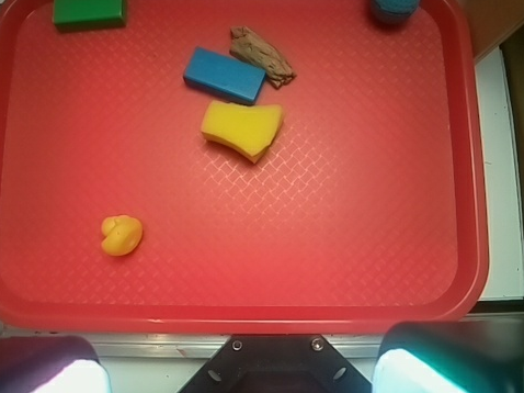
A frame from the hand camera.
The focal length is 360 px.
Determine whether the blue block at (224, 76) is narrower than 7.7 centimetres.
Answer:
Yes
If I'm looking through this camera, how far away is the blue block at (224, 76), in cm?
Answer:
Around 28.7 centimetres
